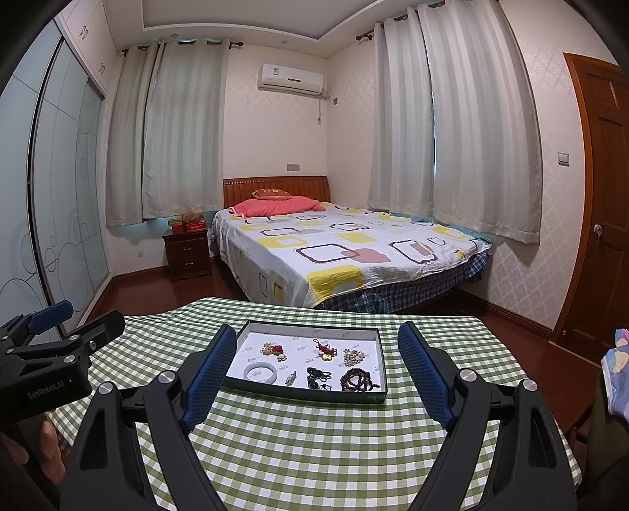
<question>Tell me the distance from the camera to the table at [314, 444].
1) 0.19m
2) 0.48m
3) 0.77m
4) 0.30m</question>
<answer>4)</answer>
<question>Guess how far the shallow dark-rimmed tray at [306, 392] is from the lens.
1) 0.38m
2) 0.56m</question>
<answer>1)</answer>
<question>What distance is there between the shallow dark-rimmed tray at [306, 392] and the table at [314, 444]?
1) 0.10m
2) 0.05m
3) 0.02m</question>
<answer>1)</answer>
